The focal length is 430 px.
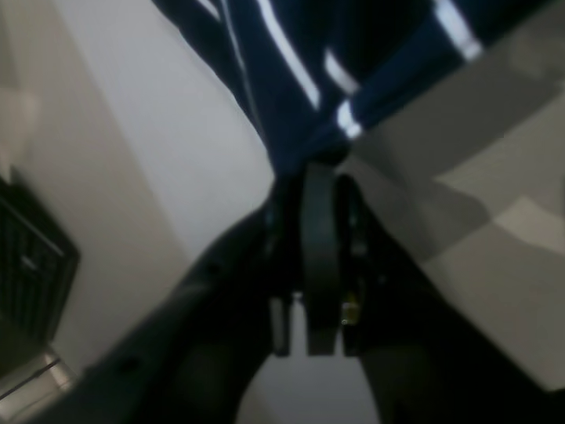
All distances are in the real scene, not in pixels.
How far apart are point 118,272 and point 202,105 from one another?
0.281 meters

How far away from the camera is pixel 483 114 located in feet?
0.431

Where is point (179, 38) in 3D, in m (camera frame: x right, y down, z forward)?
(-0.050, -0.086, 0.217)

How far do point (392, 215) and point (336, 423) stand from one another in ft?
0.657

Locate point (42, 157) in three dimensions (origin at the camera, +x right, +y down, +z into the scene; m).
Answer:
(-0.238, -0.053, 0.443)

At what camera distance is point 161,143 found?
282 mm

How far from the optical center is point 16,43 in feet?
1.168

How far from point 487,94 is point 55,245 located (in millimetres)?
478

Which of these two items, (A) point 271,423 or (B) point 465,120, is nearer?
(B) point 465,120

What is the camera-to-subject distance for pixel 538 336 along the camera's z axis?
154mm

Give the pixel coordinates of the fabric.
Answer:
(287, 23)

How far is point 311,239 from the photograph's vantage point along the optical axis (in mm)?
95

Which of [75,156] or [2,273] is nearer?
[75,156]

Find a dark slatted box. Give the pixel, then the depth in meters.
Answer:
[30,258], 0.532 meters

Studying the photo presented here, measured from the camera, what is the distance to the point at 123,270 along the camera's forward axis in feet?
1.458

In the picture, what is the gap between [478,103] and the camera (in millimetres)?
131

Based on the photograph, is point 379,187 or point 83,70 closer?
point 379,187

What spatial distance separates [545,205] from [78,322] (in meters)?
0.677

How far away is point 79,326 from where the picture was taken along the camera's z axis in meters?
0.668
